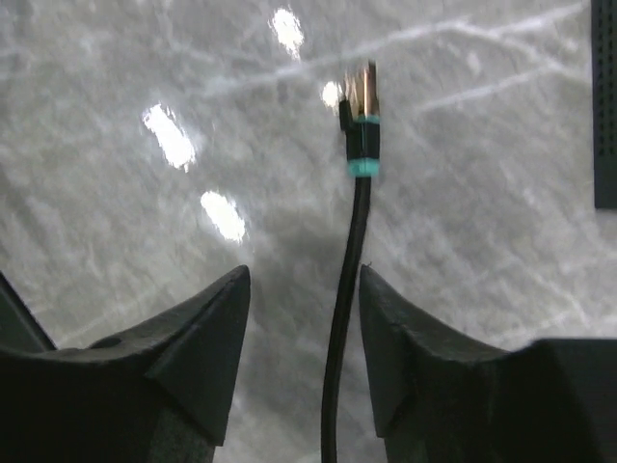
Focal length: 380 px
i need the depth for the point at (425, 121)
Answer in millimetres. Depth: 156 millimetres.
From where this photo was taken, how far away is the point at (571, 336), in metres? Roughly 0.163 metres from the viewpoint.
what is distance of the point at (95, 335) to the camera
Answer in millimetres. Maybe 165 millimetres.
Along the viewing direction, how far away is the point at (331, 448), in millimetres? It's about 167 millimetres away.
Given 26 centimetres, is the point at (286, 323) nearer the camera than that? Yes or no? Yes.
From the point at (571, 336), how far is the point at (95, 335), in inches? It comes to 8.2 inches.
